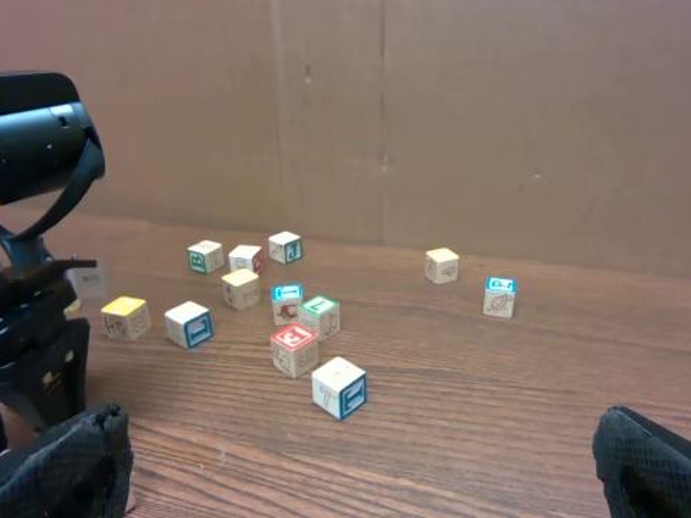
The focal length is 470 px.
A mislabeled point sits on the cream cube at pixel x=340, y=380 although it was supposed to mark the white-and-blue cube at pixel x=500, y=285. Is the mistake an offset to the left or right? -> left
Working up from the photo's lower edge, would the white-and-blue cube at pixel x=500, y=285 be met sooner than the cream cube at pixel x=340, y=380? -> no
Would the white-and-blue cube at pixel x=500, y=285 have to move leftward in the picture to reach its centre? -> yes
